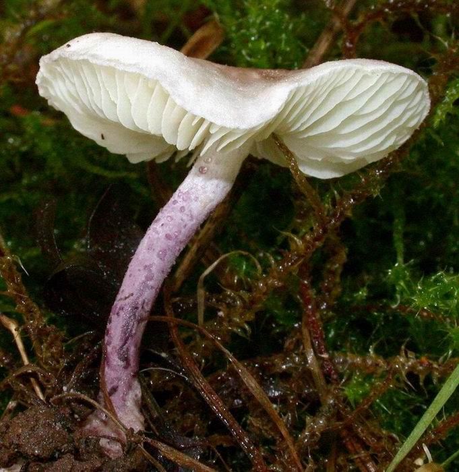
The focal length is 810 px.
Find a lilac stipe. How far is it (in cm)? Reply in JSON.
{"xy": [149, 283], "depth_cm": 8.3}
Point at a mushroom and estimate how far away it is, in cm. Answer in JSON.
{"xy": [220, 141], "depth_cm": 8.0}
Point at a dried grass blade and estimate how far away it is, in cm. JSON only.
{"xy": [250, 386], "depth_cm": 8.2}
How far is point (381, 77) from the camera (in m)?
0.07
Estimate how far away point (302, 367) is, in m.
0.09
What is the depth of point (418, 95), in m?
0.08
